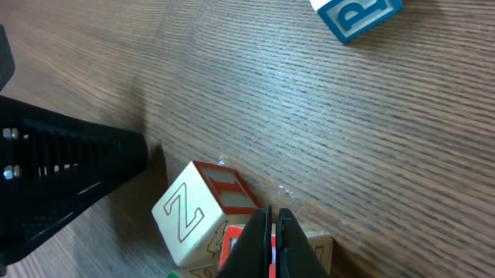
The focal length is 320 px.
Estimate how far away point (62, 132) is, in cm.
16.1
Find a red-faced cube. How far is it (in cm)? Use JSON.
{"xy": [207, 201], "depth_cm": 12.1}
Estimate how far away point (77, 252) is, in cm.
20.5
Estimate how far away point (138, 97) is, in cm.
21.4
